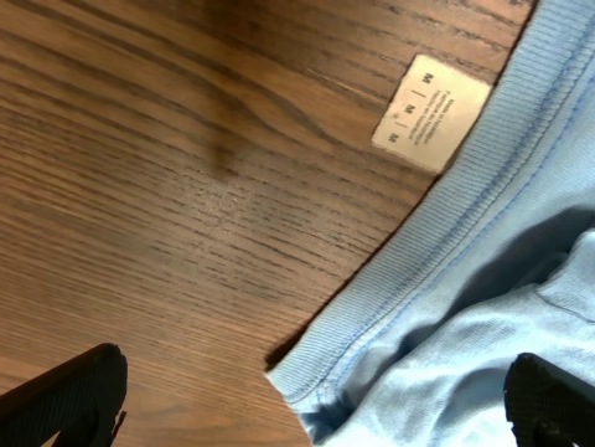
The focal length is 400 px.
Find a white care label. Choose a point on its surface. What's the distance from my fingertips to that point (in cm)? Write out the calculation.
Where the fingertips would meet: pixel (314, 367), depth ≈ 9.5 cm
White care label: pixel (439, 98), depth ≈ 10.6 cm
Forward = object depth − fingertip depth = 10.6 − 9.5 = 1.1 cm
Right of the fingertips ≈ 3.3 cm
Down from the fingertips ≈ -6.7 cm
Total distance = √(forward² + right² + down²) = √(1.1² + 3.3² + (-6.7)²) = 7.5 cm
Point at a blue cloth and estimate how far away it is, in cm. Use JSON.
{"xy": [547, 260], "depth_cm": 13.3}
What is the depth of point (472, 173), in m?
0.118
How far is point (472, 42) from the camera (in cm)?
9.8
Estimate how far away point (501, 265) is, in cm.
13.6
